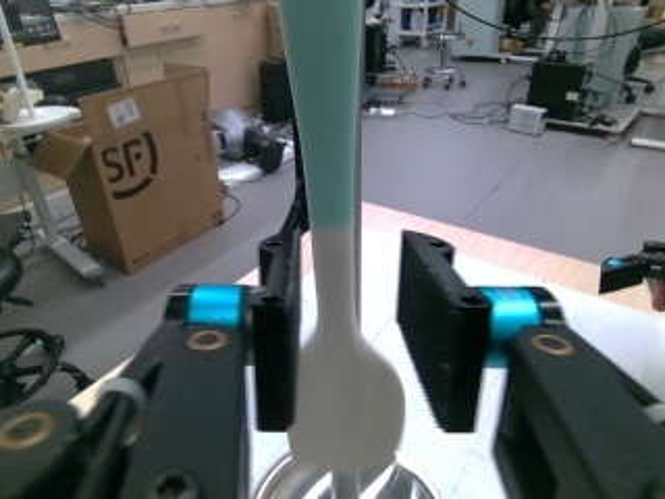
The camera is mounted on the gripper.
distance from camera to pixel 115,258?
(a) 1.7 m (b) 3.7 m
=> (a)
Compare the depth of pixel 138,34 and pixel 460,55. Which is farther?
(a) pixel 138,34 (b) pixel 460,55
=> (b)
How distant is pixel 138,34 from pixel 508,123?
(a) 3.5 m (b) 2.5 m
=> (b)
